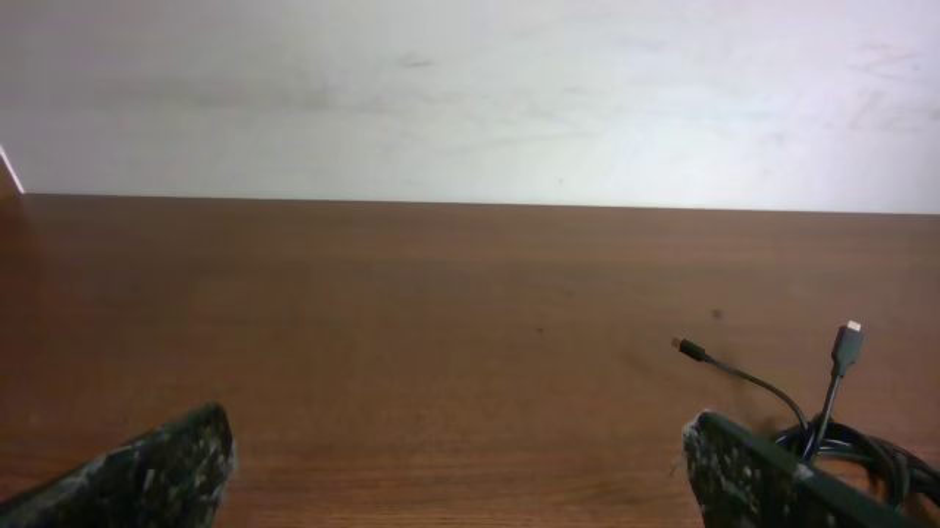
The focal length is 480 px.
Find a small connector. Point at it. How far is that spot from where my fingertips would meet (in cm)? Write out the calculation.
Where the fingertips would meet: at (466, 433), depth ≈ 9.5 cm
Small connector: at (846, 346), depth ≈ 30.0 cm
Forward = object depth - fingertip depth = 30.0 - 9.5 = 20.5 cm
Right of the fingertips ≈ 24.0 cm
Down from the fingertips ≈ 1.9 cm
Total distance = √(forward² + right² + down²) = √(20.5² + 24.0² + 1.9²) = 31.6 cm
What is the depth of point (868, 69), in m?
0.56
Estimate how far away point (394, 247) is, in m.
0.51
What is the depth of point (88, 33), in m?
0.52
